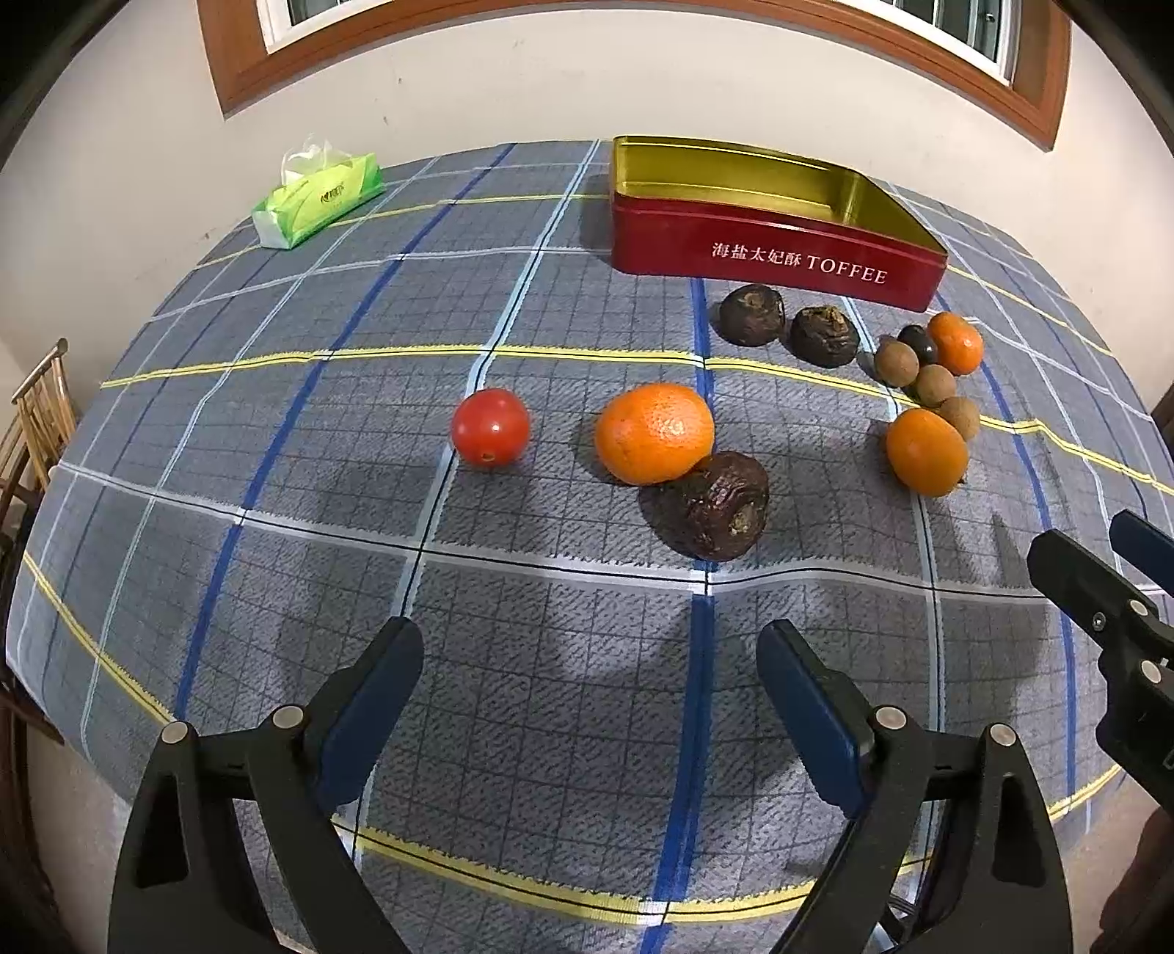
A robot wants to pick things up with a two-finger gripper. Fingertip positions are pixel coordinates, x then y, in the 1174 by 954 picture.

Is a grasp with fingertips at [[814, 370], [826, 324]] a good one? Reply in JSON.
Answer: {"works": true}

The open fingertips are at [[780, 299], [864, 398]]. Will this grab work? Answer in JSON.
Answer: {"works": true}

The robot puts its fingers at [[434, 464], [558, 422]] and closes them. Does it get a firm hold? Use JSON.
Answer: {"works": true}

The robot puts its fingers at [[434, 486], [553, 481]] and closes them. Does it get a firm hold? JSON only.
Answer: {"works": false, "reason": "slips"}

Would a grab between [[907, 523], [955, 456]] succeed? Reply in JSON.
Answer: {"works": true}

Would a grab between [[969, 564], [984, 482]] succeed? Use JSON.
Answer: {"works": false, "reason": "misses"}

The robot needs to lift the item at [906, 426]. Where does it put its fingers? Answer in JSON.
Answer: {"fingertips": [[861, 426], [965, 509]]}

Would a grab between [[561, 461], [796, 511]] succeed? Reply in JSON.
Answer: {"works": true}

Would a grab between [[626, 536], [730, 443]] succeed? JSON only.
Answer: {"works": true}

